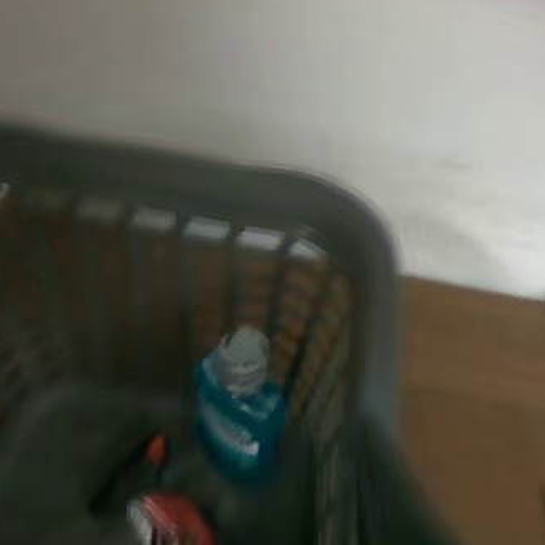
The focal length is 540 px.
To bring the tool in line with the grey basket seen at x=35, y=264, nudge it left.
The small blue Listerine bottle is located 27.4 cm from the end effector's fingertips.
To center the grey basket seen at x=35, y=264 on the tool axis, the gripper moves 21.7 cm to the left and 10.8 cm down.
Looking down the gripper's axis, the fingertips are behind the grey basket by 26.8 cm.
